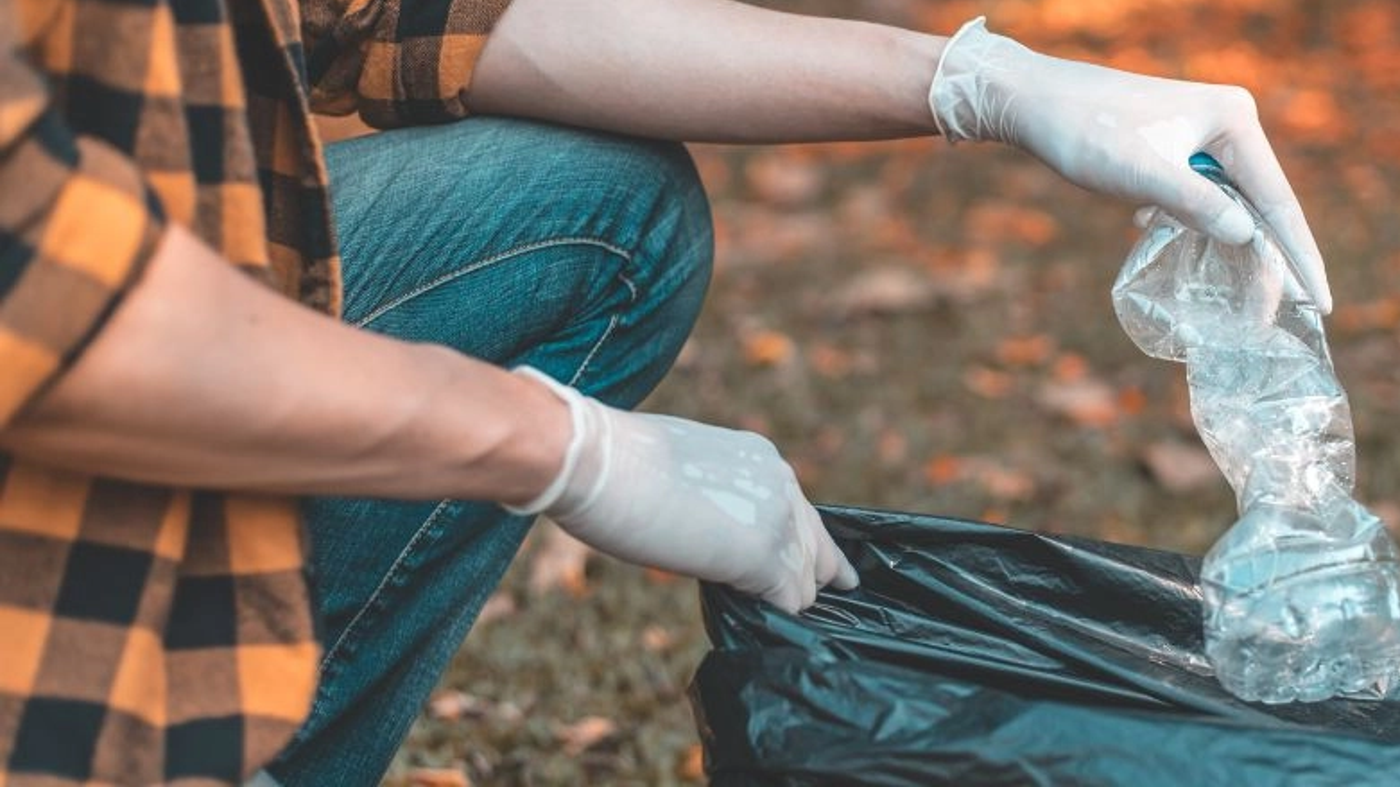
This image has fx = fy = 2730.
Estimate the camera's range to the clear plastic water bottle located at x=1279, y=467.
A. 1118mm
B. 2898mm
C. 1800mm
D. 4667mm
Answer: A. 1118mm
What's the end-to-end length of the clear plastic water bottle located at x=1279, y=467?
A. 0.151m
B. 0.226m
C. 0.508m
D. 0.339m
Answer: B. 0.226m
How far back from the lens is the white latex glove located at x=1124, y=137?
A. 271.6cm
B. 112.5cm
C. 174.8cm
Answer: B. 112.5cm
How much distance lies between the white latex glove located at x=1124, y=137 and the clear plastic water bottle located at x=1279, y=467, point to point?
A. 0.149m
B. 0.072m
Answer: A. 0.149m
